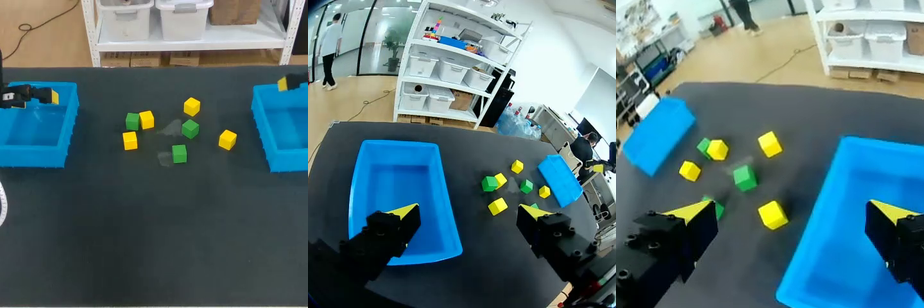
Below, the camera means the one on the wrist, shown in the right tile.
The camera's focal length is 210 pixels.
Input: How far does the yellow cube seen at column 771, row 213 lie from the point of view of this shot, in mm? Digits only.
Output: 296
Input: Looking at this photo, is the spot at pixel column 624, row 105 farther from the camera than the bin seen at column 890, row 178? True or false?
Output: True.
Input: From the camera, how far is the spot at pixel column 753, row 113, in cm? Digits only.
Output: 50.6
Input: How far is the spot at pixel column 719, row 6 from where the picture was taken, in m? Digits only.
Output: 3.657
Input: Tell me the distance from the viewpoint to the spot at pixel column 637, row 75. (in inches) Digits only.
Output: 125.3
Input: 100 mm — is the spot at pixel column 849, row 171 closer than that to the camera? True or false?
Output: False.
